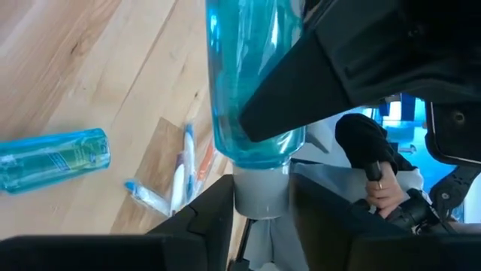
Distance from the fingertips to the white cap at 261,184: 1.4 centimeters.
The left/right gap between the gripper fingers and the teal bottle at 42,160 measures 14.6 centimeters left.
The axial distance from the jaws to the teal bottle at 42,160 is 5.1 centimeters.
